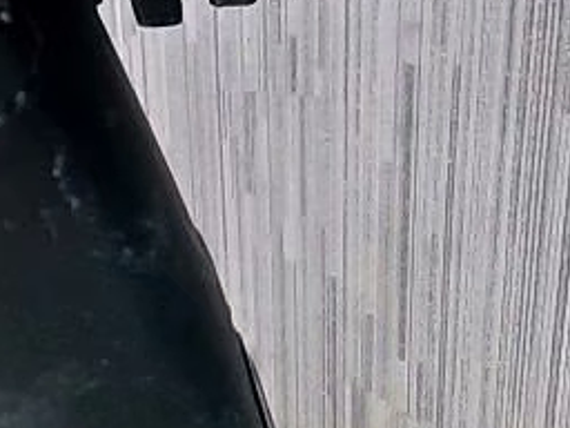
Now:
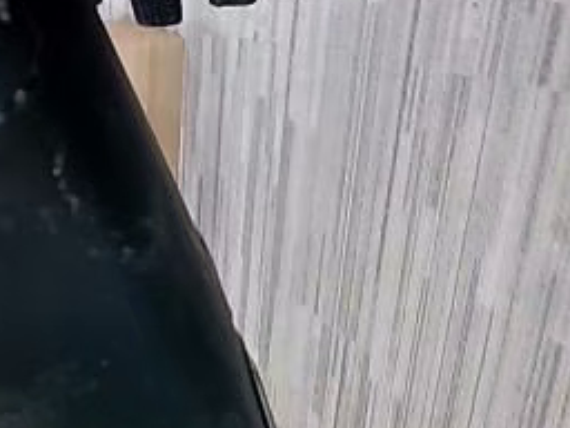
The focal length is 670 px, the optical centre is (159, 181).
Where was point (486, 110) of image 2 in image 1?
[271, 121]
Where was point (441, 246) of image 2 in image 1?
[262, 228]
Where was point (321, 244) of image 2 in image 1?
hidden
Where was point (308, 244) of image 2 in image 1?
hidden
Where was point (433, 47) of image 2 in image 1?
[234, 79]
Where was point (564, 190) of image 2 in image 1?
[321, 173]
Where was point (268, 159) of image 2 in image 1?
hidden
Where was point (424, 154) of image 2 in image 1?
[241, 160]
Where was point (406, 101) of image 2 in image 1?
[225, 121]
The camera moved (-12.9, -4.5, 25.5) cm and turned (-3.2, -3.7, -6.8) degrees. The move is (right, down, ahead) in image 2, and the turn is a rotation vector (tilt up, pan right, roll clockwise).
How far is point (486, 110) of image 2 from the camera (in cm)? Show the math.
In image 1: (271, 121)
Lens distortion: small
With the camera's turn undone = (271, 121) rotated by (3.2, 3.7, 6.8) degrees = (325, 99)
Disparity in x = 325 - 486 = -161 px
Pixels from centre = 325 - 159 = 166 px
Depth = (focal length * move right - pixels from centre * move ahead) / disparity = (670 * (-12.9) - 166 * 25.5) / (-161) = (-8643 - 4233) / (-161) = -12876 / (-161) = 80.0 cm
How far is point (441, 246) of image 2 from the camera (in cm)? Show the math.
In image 1: (262, 228)
Lens distortion: small
With the camera's turn undone = (262, 228) rotated by (3.2, 3.7, 6.8) degrees = (302, 205)
Disparity in x = 302 - 441 = -139 px
Pixels from centre = 302 - 159 = 143 px
Depth = (focal length * move right - pixels from centre * move ahead) / disparity = (670 * (-12.9) - 143 * 25.5) / (-139) = (-8643 - 3646.5) / (-139) = -12289.5 / (-139) = 88.4 cm
